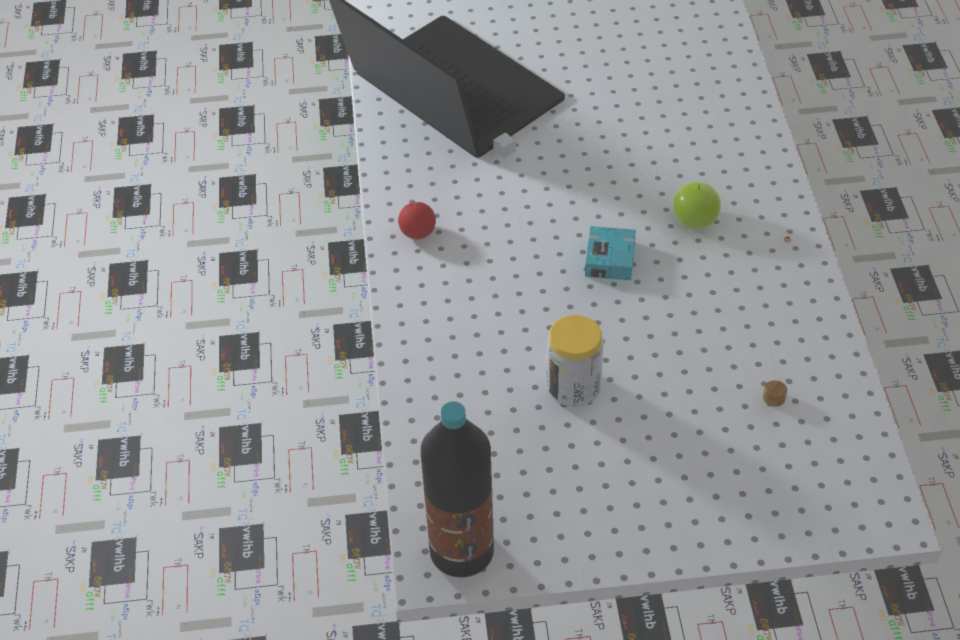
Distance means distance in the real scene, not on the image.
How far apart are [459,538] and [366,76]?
1026mm

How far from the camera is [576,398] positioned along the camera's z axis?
2.205 metres

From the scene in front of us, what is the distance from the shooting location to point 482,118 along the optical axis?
2617 mm

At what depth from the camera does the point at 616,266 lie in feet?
7.755

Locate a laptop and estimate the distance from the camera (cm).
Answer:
[438,90], 248.4 cm

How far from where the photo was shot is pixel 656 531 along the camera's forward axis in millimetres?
2085

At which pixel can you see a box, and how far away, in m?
[610, 253], 2.381 m

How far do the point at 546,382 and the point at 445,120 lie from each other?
552mm

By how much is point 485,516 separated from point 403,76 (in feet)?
2.948

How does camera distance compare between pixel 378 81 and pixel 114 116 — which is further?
pixel 114 116

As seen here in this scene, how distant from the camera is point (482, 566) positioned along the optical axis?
204.4 cm

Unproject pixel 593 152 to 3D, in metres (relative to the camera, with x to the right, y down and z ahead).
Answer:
(0.191, -0.283, 2.574)

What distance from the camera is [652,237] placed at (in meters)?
2.443

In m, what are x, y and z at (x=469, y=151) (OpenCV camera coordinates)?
(-0.018, -0.284, 2.571)

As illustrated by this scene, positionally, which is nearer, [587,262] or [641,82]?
[587,262]

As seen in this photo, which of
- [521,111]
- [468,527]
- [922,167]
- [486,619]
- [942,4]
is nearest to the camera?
[468,527]

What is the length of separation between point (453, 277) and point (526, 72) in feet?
1.607

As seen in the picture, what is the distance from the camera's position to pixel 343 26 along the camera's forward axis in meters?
2.603

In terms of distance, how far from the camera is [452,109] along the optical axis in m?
2.496
